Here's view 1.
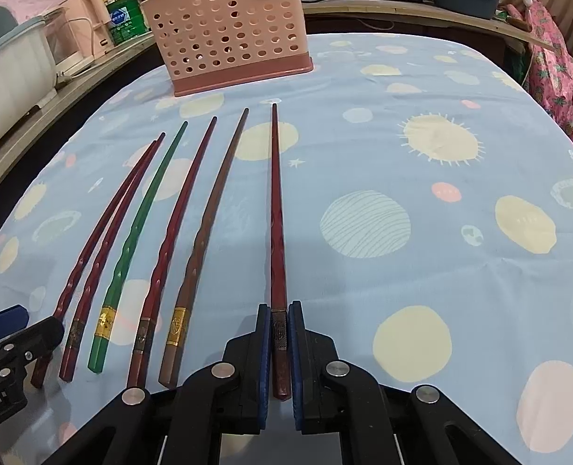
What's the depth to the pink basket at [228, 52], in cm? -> 29.2
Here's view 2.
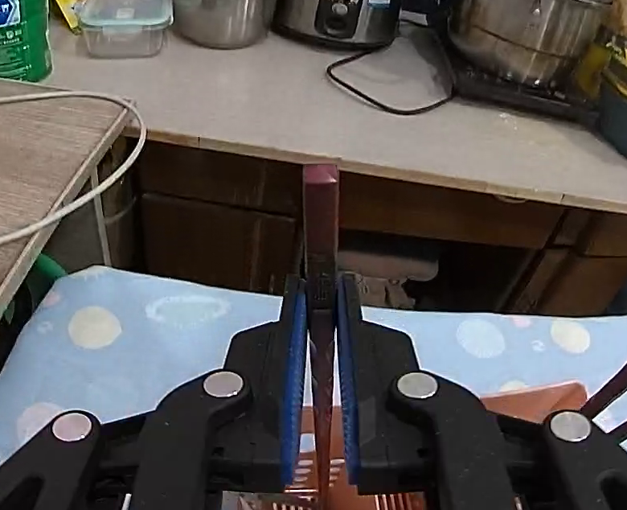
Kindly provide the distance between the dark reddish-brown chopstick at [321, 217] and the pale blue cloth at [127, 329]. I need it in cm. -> 34.9
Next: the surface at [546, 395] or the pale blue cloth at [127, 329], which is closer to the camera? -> surface at [546, 395]
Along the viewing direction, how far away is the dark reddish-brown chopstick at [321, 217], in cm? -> 10.4
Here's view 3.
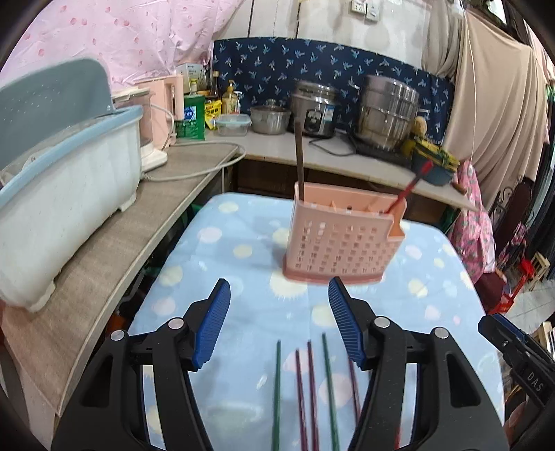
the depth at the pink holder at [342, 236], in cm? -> 28.2
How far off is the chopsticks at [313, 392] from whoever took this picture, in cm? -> 20.2
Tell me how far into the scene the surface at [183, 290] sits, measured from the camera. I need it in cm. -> 30.1
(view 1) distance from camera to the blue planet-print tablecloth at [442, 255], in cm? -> 13.3
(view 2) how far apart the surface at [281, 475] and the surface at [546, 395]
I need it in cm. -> 22.9
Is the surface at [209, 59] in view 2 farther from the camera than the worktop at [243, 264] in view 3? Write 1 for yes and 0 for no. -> 1
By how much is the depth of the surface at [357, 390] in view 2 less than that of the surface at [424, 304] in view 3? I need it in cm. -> 22.3
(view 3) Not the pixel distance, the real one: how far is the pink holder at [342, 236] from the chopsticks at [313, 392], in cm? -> 21.2
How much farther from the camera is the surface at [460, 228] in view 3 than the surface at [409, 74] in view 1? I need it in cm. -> 49.4
